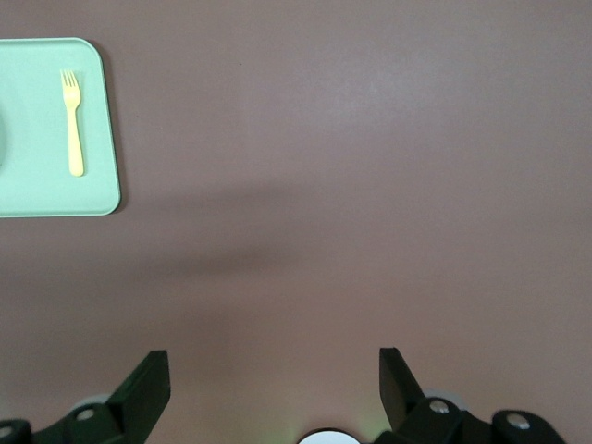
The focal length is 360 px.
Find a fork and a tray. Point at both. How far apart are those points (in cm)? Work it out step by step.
Fork: pixel (70, 88), depth ≈ 54.0 cm
Tray: pixel (38, 184), depth ≈ 58.1 cm
Gap in the image plane ≈ 16.3 cm
Depth gap = 58.1 - 54.0 = 4.1 cm
Total distance = √(gap in the image plane² + depth gap²) = √(16.3² + 4.1²) = 16.8 cm
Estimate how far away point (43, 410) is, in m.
0.699
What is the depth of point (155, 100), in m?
0.545
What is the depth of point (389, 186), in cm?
56.7
